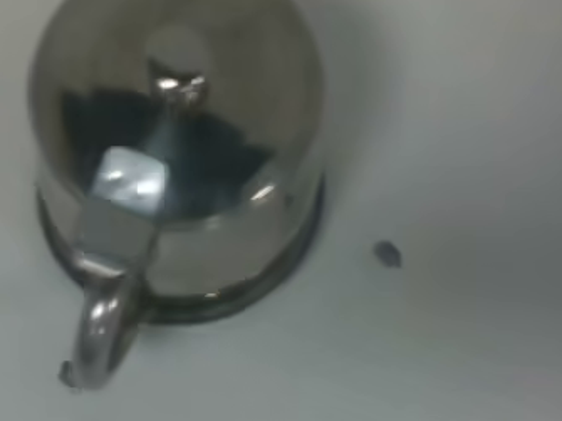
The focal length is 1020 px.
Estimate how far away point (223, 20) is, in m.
0.247
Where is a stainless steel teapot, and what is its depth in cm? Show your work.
Position in the image: (178, 81)
Edge pixels: (46, 165), (317, 127)
Apparent size = sqrt((317 - 46)^2 + (165 - 127)^2) = 274 px
Physical size ≈ 6.7 cm
Depth = focal length * physical size / apparent size = 1020 * 6.7 / 274 = 24.9 cm
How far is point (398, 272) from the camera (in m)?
0.333
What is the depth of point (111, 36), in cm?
24.6
